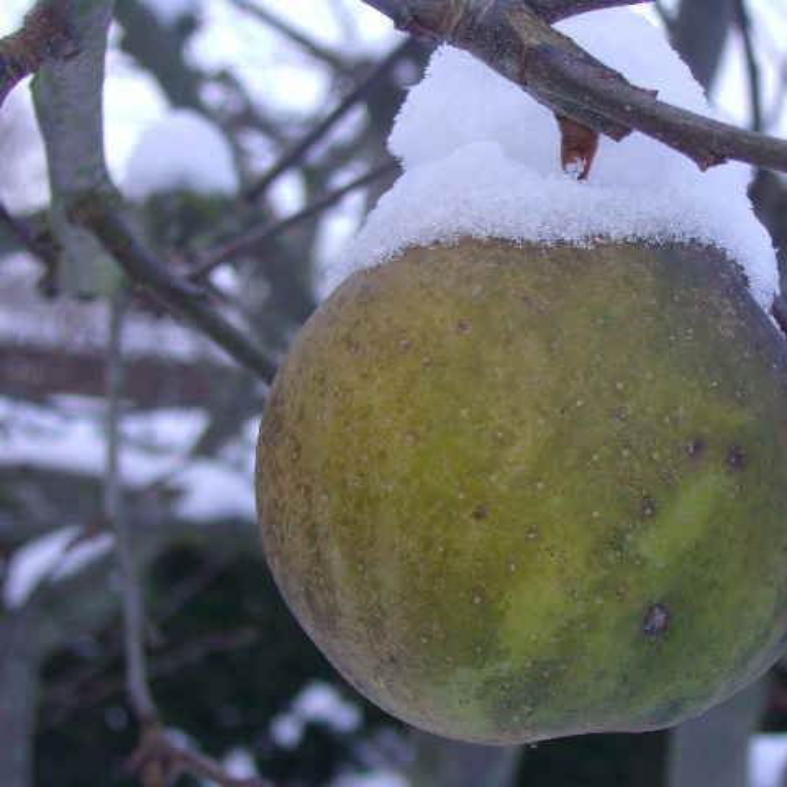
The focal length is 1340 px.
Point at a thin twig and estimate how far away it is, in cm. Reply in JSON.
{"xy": [122, 525], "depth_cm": 30.5}
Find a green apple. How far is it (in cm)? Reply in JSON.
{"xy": [546, 486], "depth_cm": 16.9}
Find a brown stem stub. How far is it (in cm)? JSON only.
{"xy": [576, 146], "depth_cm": 18.4}
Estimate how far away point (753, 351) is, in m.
0.181
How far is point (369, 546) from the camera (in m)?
0.175
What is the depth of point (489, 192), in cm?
19.0
